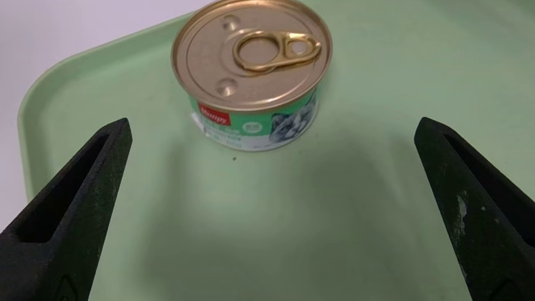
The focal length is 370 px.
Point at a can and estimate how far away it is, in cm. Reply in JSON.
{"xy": [250, 52], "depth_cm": 15.6}
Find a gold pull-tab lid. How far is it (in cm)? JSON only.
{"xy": [298, 47], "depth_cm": 15.3}
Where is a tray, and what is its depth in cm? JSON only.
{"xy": [278, 245], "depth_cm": 14.6}
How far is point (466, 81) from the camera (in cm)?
17.9
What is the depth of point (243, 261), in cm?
14.4
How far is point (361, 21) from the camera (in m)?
0.21
